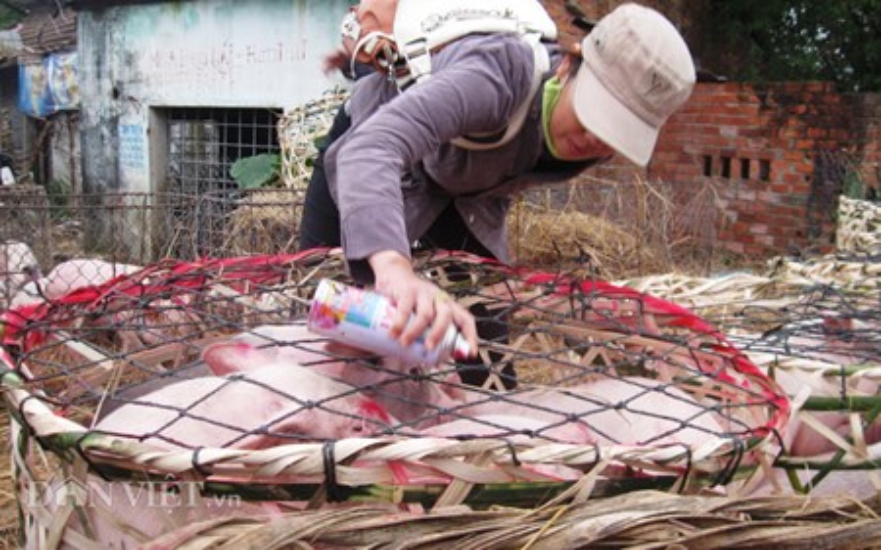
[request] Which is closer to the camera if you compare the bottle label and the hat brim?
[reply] the bottle label
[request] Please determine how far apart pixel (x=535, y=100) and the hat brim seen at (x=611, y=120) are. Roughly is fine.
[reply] 26 cm
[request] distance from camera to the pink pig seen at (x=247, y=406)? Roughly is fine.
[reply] 201 cm
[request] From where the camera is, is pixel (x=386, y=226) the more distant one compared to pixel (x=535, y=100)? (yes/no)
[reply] no
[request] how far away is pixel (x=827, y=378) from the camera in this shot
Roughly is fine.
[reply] 226 cm
